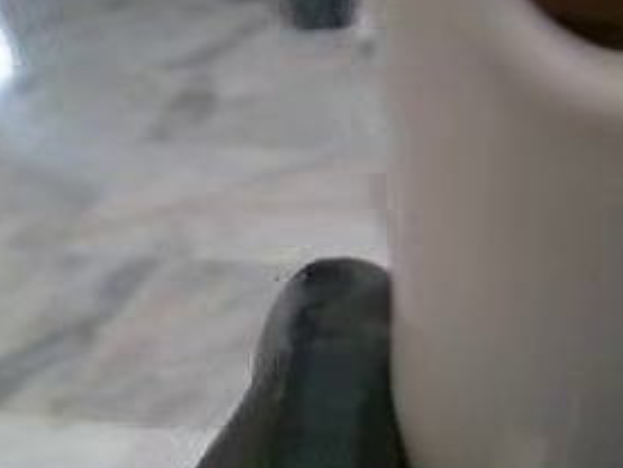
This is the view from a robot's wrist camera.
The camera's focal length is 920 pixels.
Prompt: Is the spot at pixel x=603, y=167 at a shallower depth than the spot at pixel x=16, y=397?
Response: Yes.

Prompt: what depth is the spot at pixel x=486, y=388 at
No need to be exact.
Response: ~60 mm.

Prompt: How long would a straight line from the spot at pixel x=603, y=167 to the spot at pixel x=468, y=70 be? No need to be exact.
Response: ~13 mm.

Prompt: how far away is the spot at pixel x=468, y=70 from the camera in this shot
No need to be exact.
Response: ~67 mm.

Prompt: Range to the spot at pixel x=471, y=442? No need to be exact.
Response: ~62 mm.

